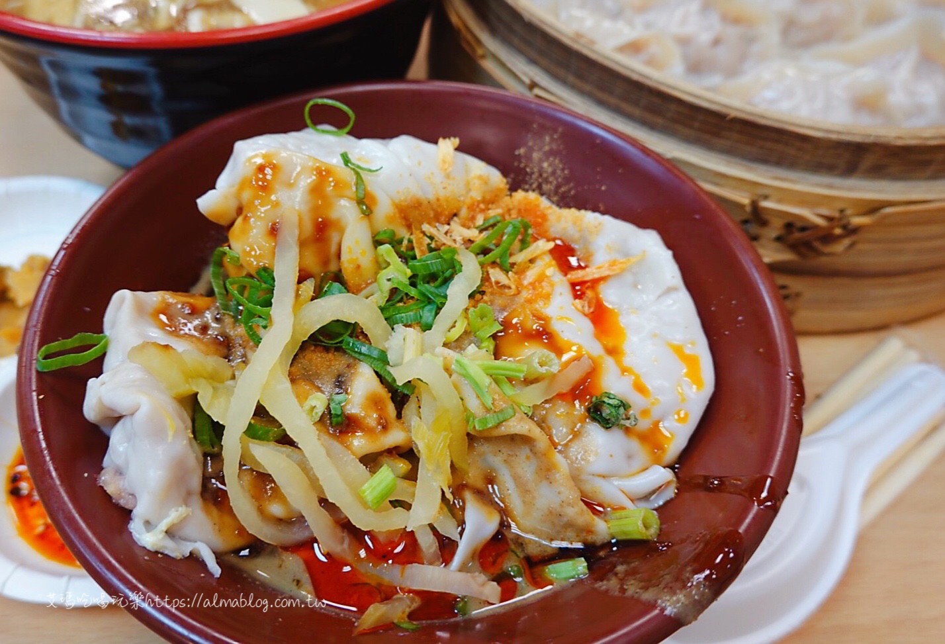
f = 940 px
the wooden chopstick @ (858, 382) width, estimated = 0.7 cm
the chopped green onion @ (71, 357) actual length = 1.2 cm
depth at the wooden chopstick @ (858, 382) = 22.5 cm
